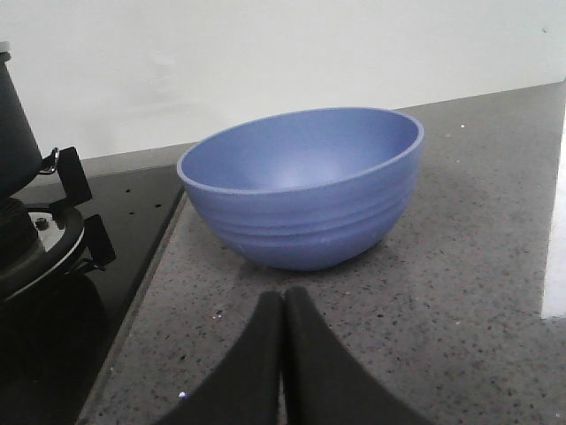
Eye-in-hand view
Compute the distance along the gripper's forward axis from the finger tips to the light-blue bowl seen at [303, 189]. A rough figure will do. It's 0.09 m.
